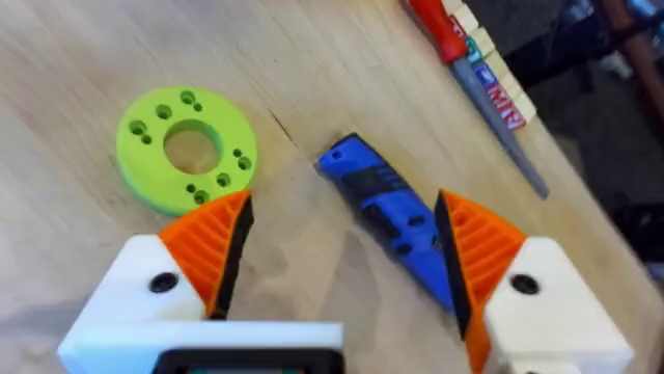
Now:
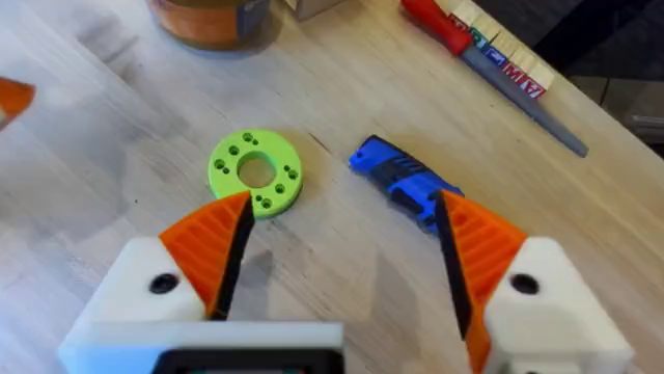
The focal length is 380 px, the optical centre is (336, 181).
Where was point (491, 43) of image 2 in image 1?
[485, 59]
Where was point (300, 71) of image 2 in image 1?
[271, 28]
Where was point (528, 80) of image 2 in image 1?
[511, 109]
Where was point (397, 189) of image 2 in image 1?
[373, 205]
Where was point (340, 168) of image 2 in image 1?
[304, 166]
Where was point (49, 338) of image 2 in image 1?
out of view
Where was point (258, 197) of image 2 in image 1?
[191, 188]
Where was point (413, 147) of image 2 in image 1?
[390, 156]
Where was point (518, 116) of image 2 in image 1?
[494, 145]
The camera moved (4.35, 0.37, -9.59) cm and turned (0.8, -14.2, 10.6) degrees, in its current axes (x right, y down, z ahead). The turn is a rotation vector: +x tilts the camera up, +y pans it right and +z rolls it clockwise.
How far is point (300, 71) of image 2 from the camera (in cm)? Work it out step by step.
Match in image 1: (271, 28)
Lens distortion: small
Without the rotation = (271, 28) rotated by (-0.8, 14.2, -10.6) degrees = (340, 43)
Shift in x = 340 - 300 = 40 px
Pixels from centre = 340 - 336 = 4 px
Depth = (focal length * move right - pixels from centre * move ahead) / shift = (380 * 4.35 - 4 * (-9.59)) / 40 = (1653 - (-38.36)) / 40 = 1691.36 / 40 = 42.3 cm
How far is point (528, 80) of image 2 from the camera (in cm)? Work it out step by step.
Match in image 1: (511, 109)
Lens distortion: small
Without the rotation = (511, 109) rotated by (-0.8, 14.2, -10.6) degrees = (622, 58)
Shift in x = 622 - 528 = 94 px
Pixels from centre = 622 - 336 = 286 px
Depth = (focal length * move right - pixels from centre * move ahead) / shift = (380 * 4.35 - 286 * (-9.59)) / 94 = (1653 - (-2742.74)) / 94 = 4395.74 / 94 = 46.8 cm
